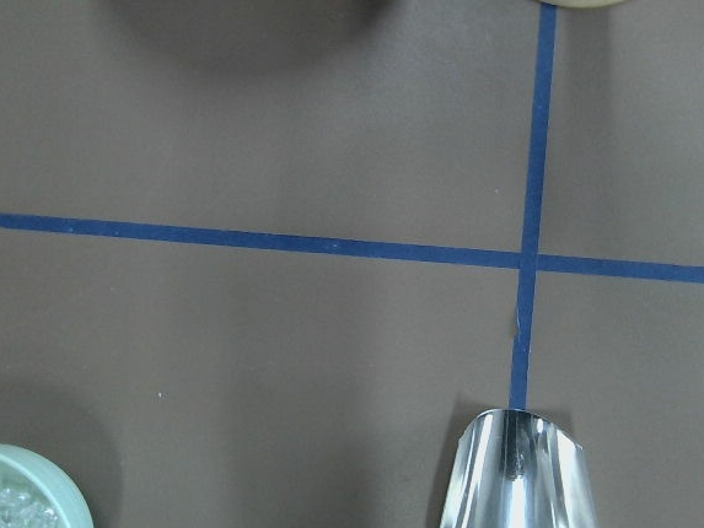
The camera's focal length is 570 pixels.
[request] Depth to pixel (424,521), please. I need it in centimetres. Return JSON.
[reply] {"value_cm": 34.3}
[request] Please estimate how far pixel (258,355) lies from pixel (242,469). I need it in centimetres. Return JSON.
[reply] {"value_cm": 7.1}
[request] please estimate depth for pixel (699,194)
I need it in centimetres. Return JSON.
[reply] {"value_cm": 33.4}
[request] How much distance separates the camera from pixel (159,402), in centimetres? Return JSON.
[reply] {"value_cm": 36.0}
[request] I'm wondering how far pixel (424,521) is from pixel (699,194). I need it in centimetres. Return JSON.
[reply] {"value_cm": 25.7}
